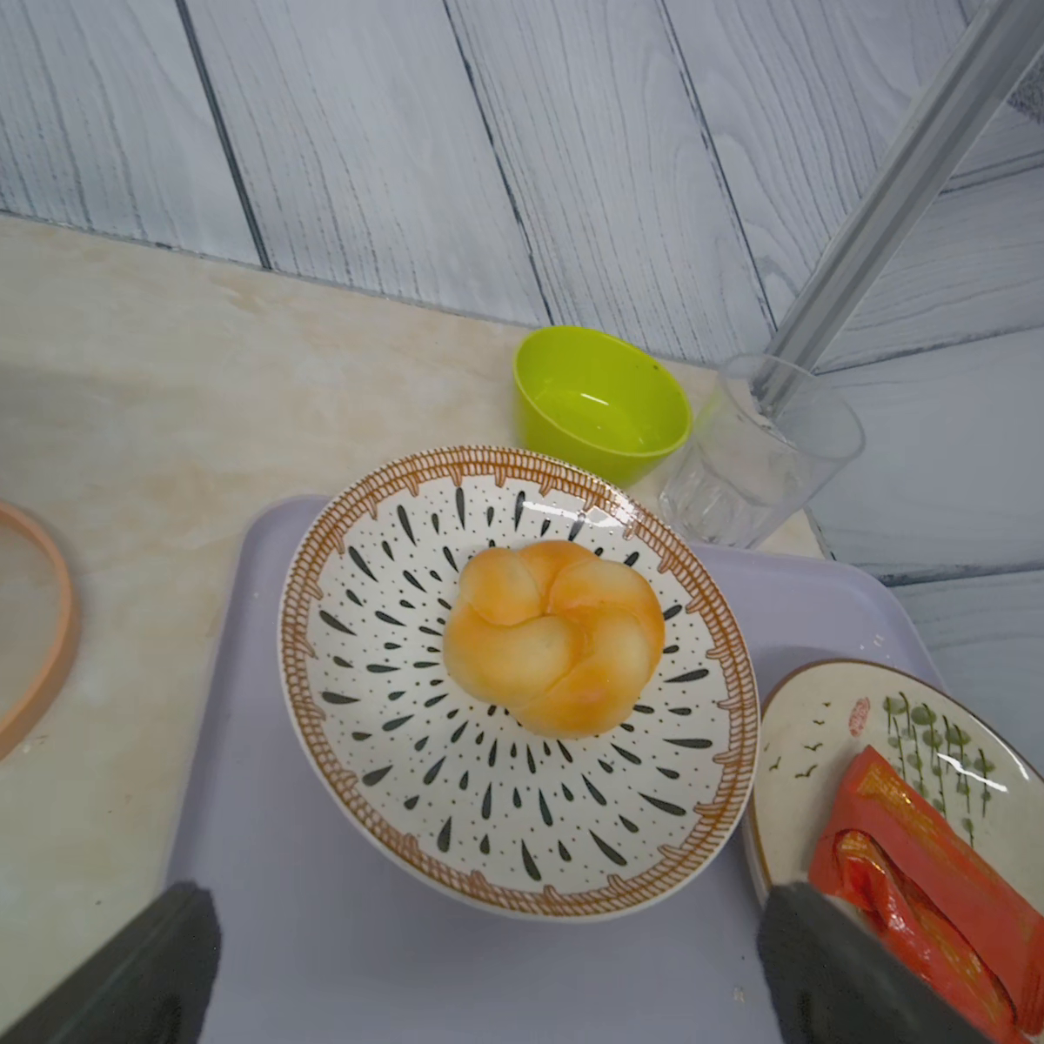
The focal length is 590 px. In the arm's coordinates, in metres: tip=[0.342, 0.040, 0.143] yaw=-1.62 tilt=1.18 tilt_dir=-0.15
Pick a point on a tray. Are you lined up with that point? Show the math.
Tray: pixel (353, 954)
Where the gripper would land if lowered straight down: (405, 989)
Gap right in the picture ≈ -0.018 m
Gap up in the picture ≈ 0.008 m
Picture right, in the arm's axes = (cos(yaw), sin(yaw)) = (cos(-1.62), sin(-1.62)) = (-0.049, -0.999)
Picture up, in the arm's axes = (-sin(yaw), cos(yaw)) = (0.999, -0.049)
Move = gap right × picture right + gap up × picture up = -0.018 × (-0.049, -0.999) + 0.008 × (0.999, -0.049) = (0.009, 0.018) m
Goal = tip + move = (0.342, 0.040) + (0.009, 0.018) = (0.351, 0.058) m
Distance to move = √(0.009² + 0.018²) = 0.02012 m
Lined up (within 0.02 m)? 0.02012 ≥ 0.02, so no
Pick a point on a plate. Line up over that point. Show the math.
Plate: pixel (544, 828)
Where the gripper would land if lowered straight down: (405, 989)
Gap right in the picture ≈ 0.046 m
Gap up in the picture ≈ 0.047 m
Picture right, in the arm's axes = (cos(yaw), sin(yaw)) = (cos(-1.62), sin(-1.62)) = (-0.049, -0.999)
Picture up, in the arm's axes = (-sin(yaw), cos(yaw)) = (0.999, -0.049)
Move = gap right × picture right + gap up × picture up = 0.046 × (-0.049, -0.999) + 0.047 × (0.999, -0.049) = (0.045, -0.048) m
Goal = tip + move = (0.342, 0.040) + (0.045, -0.048) = (0.387, -0.008) m
Distance to move = √(0.045² + (-0.048)²) = 0.066 m
Lined up already (within 0.02 m)? 0.066 ≥ 0.02, so no
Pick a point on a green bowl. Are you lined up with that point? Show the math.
Green bowl: pixel (602, 404)
Where the gripper would land if lowered straight down: (405, 989)
Gap right in the picture ≈ 0.099 m
Gap up in the picture ≈ 0.308 m
Picture right, in the arm's axes = (cos(yaw), sin(yaw)) = (cos(-1.62), sin(-1.62)) = (-0.049, -0.999)
Picture up, in the arm's axes = (-sin(yaw), cos(yaw)) = (0.999, -0.049)
Move = gap right × picture right + gap up × picture up = 0.099 × (-0.049, -0.999) + 0.308 × (0.999, -0.049) = (0.303, -0.114) m
Goal = tip + move = (0.342, 0.040) + (0.303, -0.114) = (0.645, -0.074) m
Distance to move = √(0.303² + (-0.114)²) = 0.324 m
Lined up (within 0.02 m)? 0.324 ≥ 0.02, so no
